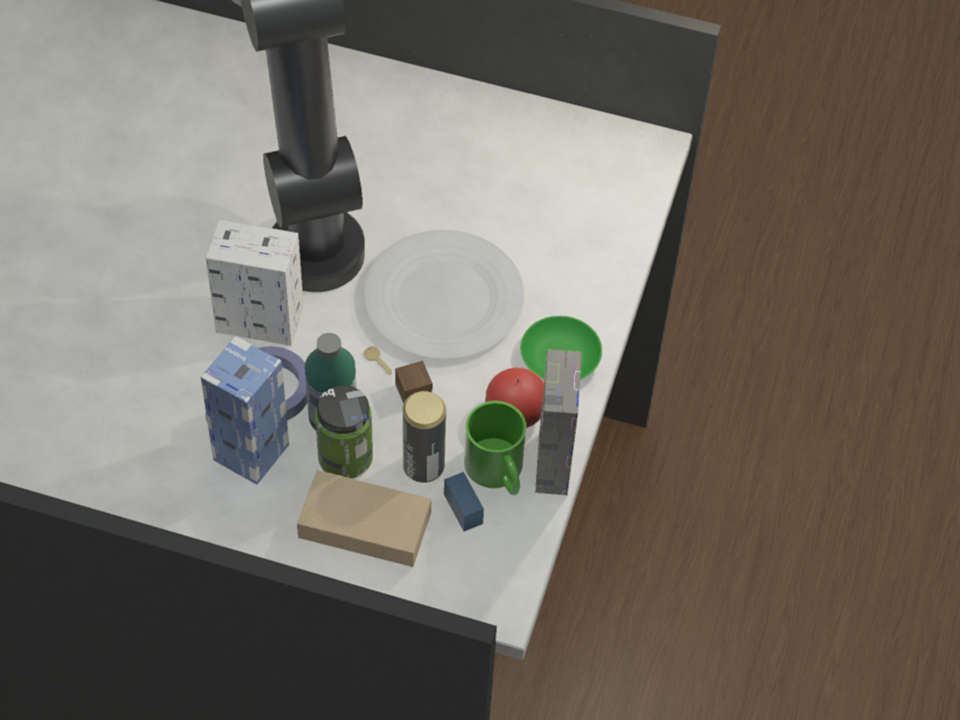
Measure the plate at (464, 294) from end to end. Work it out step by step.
True size ≈ 21.0 cm
Edge pixels: (364, 294), (523, 294)
Size in the image = 523 − 364 = 159 px
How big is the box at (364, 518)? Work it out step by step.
True size ≈ 15.2 cm
Edge pixels: (304, 503), (424, 533)
Size in the image = √((424 − 304)² + (533 − 503)²) = 124 px
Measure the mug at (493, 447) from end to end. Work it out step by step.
True size ≈ 10.7 cm
Edge pixels: (490, 487), (498, 401)
Size in the image = √((498 − 490)² + (487 − 401)²) = 86 px
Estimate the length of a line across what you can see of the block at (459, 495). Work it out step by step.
True size ≈ 6.8 cm
Edge pixels: (450, 477), (477, 526)
Size in the image = √((477 − 450)² + (526 − 477)²) = 56 px
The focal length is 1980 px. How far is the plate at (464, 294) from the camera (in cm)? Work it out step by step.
Distance = focal length × true size ÷ size in the image = 1980 × 21.0 ÷ 159 = 261.5 cm
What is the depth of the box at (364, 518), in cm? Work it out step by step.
Distance = focal length × true size ÷ size in the image = 1980 × 15.2 ÷ 124 = 242.7 cm
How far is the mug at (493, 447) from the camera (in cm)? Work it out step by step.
Distance = focal length × true size ÷ size in the image = 1980 × 10.7 ÷ 86 = 246.3 cm
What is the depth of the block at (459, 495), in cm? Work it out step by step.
Distance = focal length × true size ÷ size in the image = 1980 × 6.8 ÷ 56 = 240.4 cm
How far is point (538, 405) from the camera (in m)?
2.479
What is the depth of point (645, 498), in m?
3.366
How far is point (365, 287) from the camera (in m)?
2.626
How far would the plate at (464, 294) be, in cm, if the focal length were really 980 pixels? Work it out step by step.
Distance = focal length × true size ÷ size in the image = 980 × 21.0 ÷ 159 = 129.4 cm
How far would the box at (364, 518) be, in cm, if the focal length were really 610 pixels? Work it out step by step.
Distance = focal length × true size ÷ size in the image = 610 × 15.2 ÷ 124 = 74.8 cm
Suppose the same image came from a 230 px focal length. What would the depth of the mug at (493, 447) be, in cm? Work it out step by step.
Distance = focal length × true size ÷ size in the image = 230 × 10.7 ÷ 86 = 28.6 cm
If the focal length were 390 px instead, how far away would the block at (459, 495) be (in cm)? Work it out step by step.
Distance = focal length × true size ÷ size in the image = 390 × 6.8 ÷ 56 = 47.4 cm
